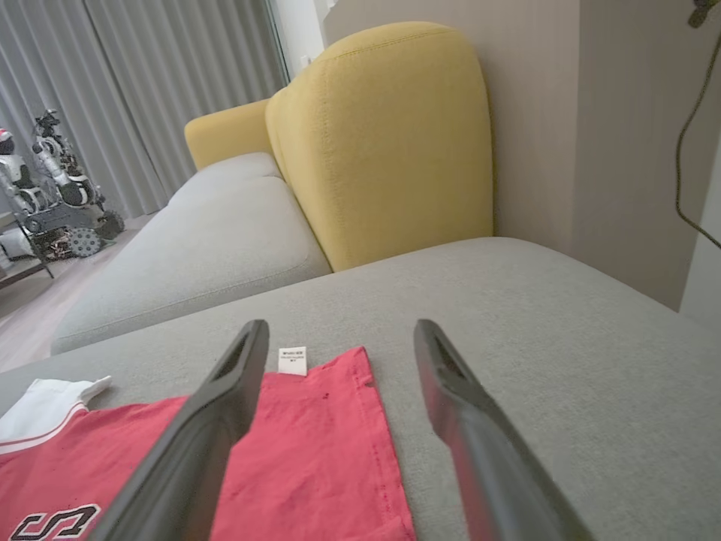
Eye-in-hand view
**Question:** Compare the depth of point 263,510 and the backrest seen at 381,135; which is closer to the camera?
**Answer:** Point 263,510 is closer.

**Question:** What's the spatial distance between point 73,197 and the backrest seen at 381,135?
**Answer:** Just about 2.84 m.

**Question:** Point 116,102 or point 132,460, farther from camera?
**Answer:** It's point 116,102.

